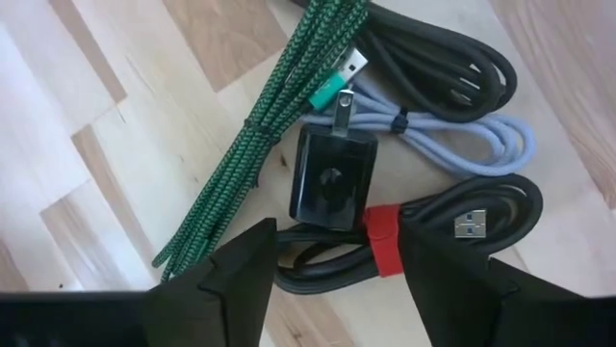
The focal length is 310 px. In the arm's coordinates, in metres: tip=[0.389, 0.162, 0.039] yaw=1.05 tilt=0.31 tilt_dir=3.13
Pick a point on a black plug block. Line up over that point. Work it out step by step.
Black plug block: at (331, 178)
Spot straight below the gripper: (342, 216)
Gap right in the picture ≈ -0.004 m
Gap up in the picture ≈ 0.016 m
Picture right, in the arm's axes = (cos(yaw), sin(yaw)) = (cos(1.05), sin(1.05)) = (0.498, 0.867)
Picture up, in the arm's axes = (-sin(yaw), cos(yaw)) = (-0.867, 0.498)
Move = gap right × picture right + gap up × picture up = -0.004 × (0.498, 0.867) + 0.016 × (-0.867, 0.498) = (-0.016, 0.004) m
New position = tip + move = (0.389, 0.162) + (-0.016, 0.004) = (0.373, 0.166) m
Distance to move = √((-0.016)² + 0.004²) = 0.016 m
Lined up before the move (within 0.02 m)? 0.016 < 0.02, so yes
